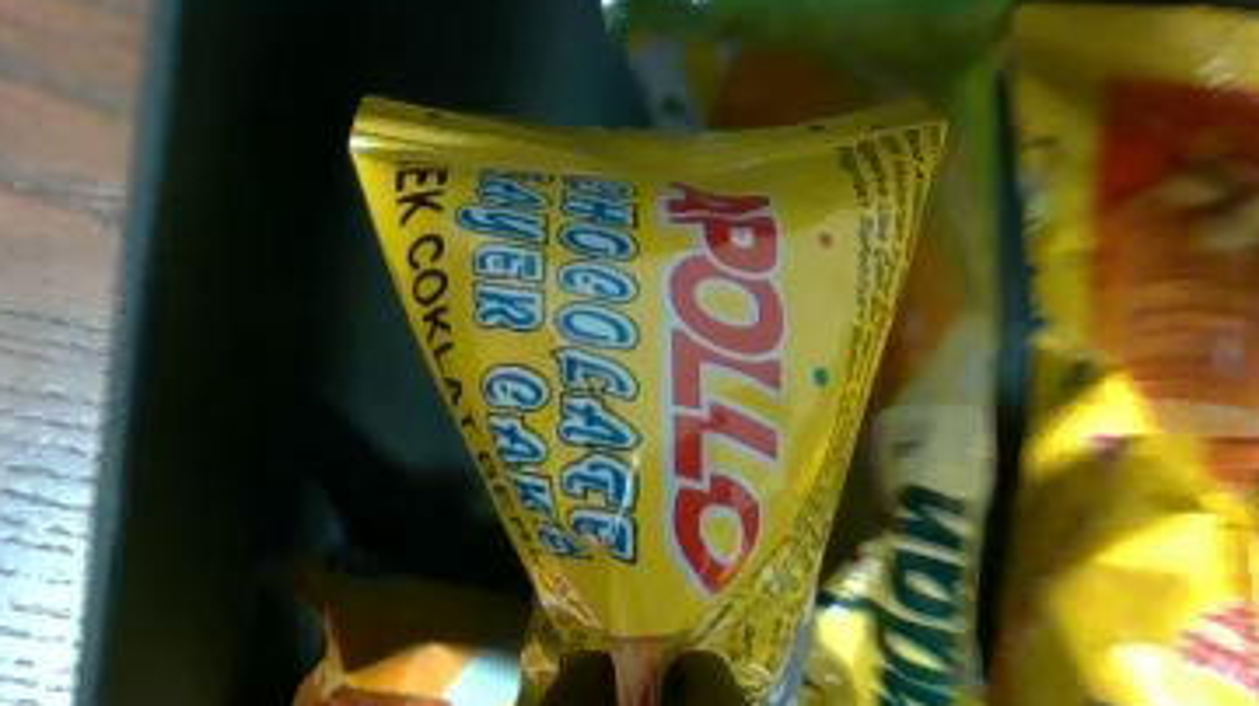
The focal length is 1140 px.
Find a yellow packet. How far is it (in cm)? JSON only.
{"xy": [648, 274], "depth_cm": 9.1}
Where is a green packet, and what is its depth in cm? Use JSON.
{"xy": [774, 40], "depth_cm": 15.1}
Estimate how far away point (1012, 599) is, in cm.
15.0
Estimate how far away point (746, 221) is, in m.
0.092
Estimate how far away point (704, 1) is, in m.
0.152
